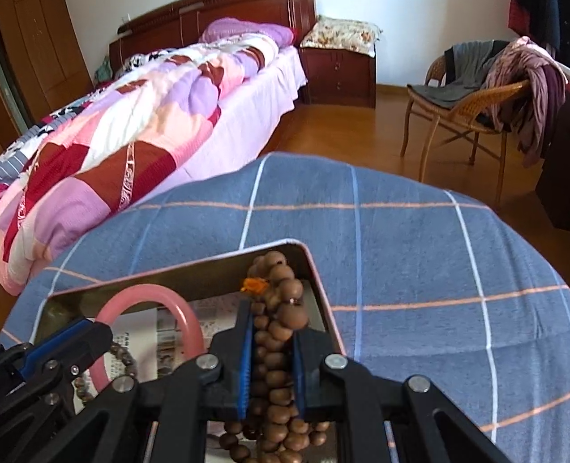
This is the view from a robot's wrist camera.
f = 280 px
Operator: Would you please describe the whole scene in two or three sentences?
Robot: A black gripper with blue fingertips holds a string of brown beads over an open container, which also has a pink ring in it and rests on a blue checked cloth. Behind it is a bedroom with a wooden floor, where a bed is covered with patchwork-style bedding in pink, purple, white and dark red. To the right, clothes are draped over a wicker chair.
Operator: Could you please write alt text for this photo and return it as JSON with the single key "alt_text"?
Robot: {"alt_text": "A black gripper holds a string of brown beads over an open container on a blue checked cloth, with a bed and a wicker chair in the background."}
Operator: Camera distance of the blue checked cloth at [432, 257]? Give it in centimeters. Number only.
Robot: 18.1
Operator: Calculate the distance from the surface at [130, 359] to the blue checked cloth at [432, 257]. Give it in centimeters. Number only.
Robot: 22.8
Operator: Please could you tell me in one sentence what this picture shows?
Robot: The picture shows a gripper holding a string of brown beads above an open container on a table covered with a blue checked cloth, in a bedroom.
